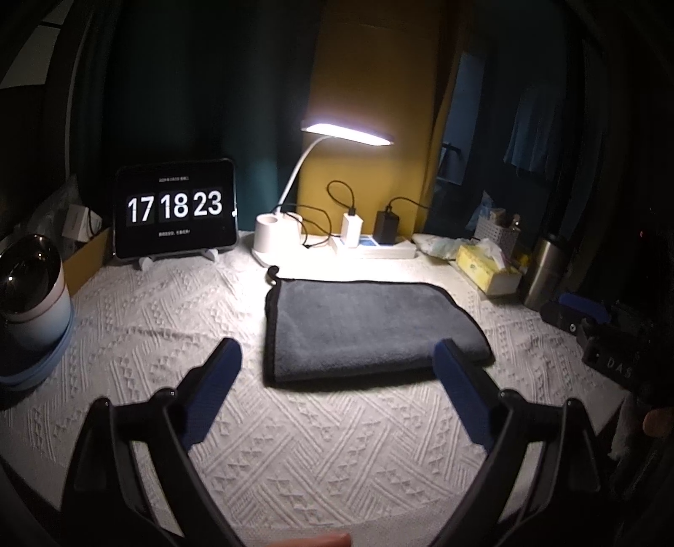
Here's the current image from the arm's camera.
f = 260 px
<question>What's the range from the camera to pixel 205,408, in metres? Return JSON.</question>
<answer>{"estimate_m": 0.074}</answer>
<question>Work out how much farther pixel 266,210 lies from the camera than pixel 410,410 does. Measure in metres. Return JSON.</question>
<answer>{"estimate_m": 0.300}</answer>
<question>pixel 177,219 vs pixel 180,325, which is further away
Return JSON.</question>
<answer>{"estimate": "pixel 177,219"}</answer>
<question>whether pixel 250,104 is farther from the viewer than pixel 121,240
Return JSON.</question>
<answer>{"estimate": true}</answer>
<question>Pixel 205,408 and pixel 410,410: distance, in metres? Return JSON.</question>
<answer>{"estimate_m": 0.231}</answer>
